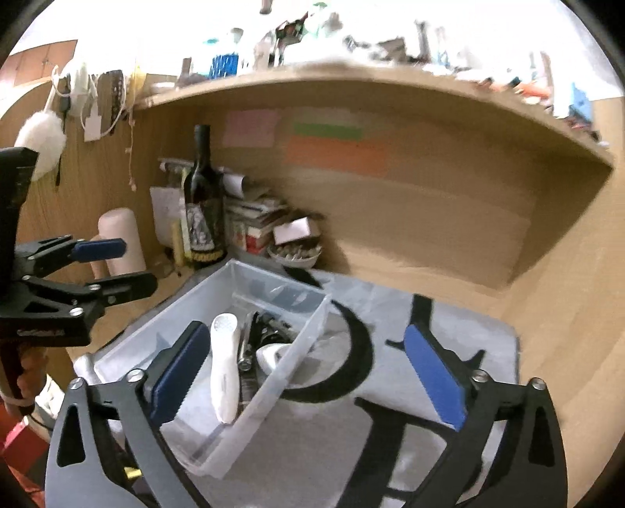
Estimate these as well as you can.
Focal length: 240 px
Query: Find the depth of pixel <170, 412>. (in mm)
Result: 64
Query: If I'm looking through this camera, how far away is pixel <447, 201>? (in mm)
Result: 386
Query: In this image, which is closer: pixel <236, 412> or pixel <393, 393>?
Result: pixel <236, 412>
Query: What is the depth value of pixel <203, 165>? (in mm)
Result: 365
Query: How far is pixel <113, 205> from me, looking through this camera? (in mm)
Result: 364
